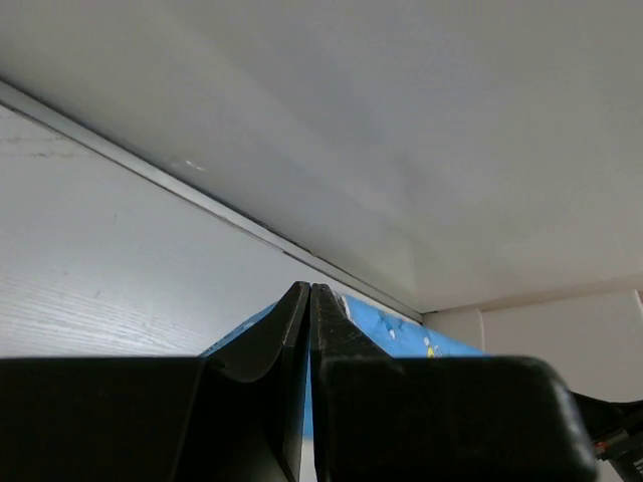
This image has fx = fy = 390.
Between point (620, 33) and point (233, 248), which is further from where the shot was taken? point (233, 248)
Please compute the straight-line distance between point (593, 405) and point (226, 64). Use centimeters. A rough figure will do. 59
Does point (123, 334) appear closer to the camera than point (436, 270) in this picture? yes
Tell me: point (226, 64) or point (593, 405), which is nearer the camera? point (226, 64)
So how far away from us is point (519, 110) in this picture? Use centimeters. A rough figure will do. 41
